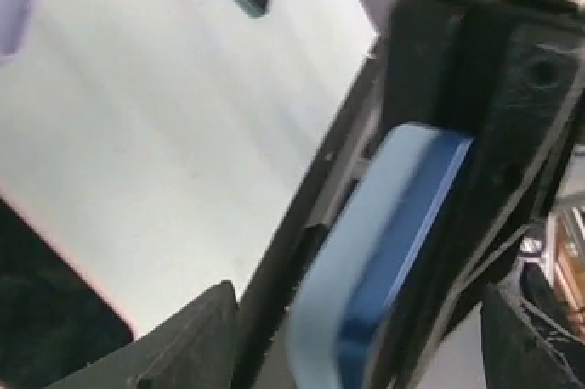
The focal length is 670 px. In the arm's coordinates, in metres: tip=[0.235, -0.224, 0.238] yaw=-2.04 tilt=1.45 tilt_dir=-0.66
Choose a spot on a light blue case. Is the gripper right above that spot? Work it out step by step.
Light blue case: pixel (354, 279)
Spot straight below the gripper: (354, 296)
Gap right in the image ≈ -0.001 m
Gap up in the image ≈ 0.004 m
Image right, in the arm's axes = (cos(yaw), sin(yaw)) = (cos(-2.04), sin(-2.04)) = (-0.452, -0.892)
Image up, in the arm's axes = (-sin(yaw), cos(yaw)) = (0.892, -0.452)
Move = gap right × image right + gap up × image up = -0.001 × (-0.452, -0.892) + 0.004 × (0.892, -0.452) = (0.004, -0.001) m
Goal = tip + move = (0.235, -0.224) + (0.004, -0.001) = (0.239, -0.225) m
Length of the move = √(0.004² + (-0.001)²) = 0.004 m
Lined up (within 0.02 m)? 0.004 < 0.02, so yes
